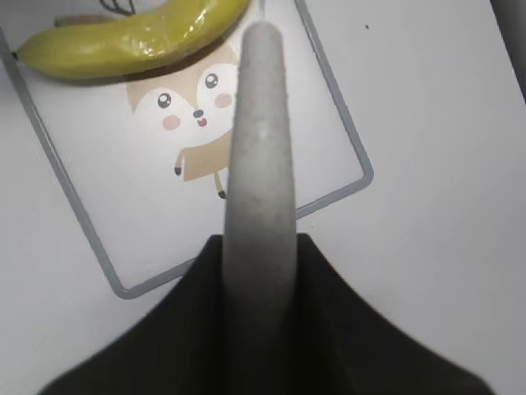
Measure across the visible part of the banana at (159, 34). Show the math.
Real size ≈ 14.9 cm
Opposite edges: (29, 65), (238, 16)
Size in pixels = √((238 - 29)² + (65 - 16)²) = 215 px
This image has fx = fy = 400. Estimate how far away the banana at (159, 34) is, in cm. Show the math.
Distance = focal length × real size / size in pixels = 400 × 14.9 / 215 = 27.7 cm
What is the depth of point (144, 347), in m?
0.067
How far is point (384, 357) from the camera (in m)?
0.064
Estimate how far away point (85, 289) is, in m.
0.316
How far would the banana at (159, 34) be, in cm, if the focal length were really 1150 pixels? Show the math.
Distance = focal length × real size / size in pixels = 1150 × 14.9 / 215 = 79.7 cm
